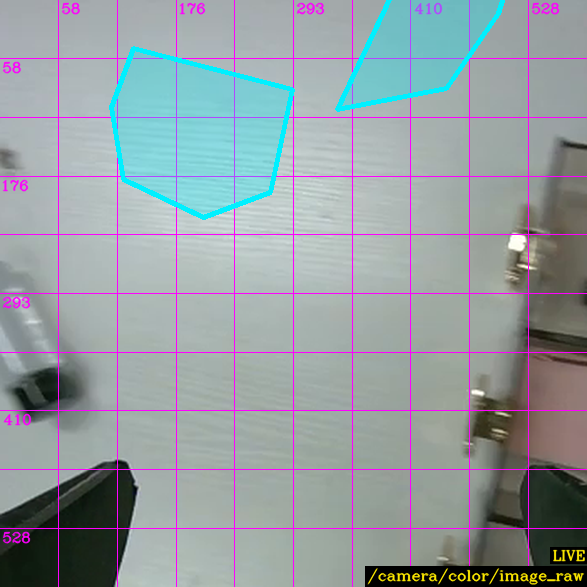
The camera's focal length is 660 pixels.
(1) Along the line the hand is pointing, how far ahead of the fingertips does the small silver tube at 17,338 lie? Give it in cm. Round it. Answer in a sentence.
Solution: Along where the gripper points, the separation between its tips and the small silver tube at 17,338 is 17 cm.
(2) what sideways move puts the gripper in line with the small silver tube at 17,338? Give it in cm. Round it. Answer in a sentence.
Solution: The lateral offset of the small silver tube at 17,338 from the gripper fingertips is 17 cm left.
